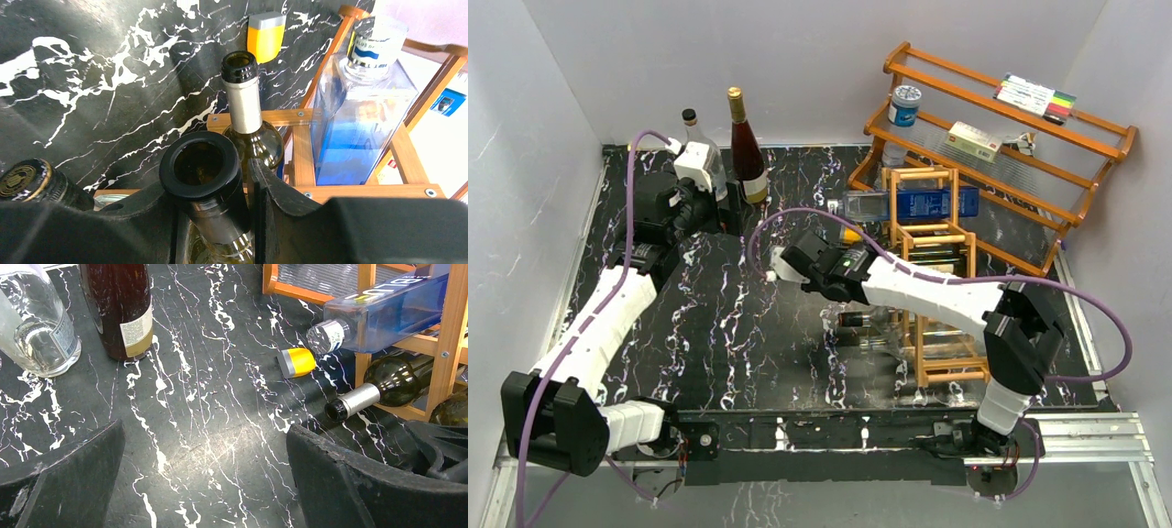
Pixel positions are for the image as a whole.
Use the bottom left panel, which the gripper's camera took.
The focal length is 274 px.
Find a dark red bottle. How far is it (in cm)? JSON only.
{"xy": [115, 298], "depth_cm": 28.1}
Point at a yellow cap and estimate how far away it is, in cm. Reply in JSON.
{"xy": [297, 361], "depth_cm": 42.6}
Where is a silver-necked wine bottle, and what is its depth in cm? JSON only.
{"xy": [362, 396], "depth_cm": 34.2}
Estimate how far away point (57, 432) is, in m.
0.357
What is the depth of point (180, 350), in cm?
42.8
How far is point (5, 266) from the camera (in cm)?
24.7
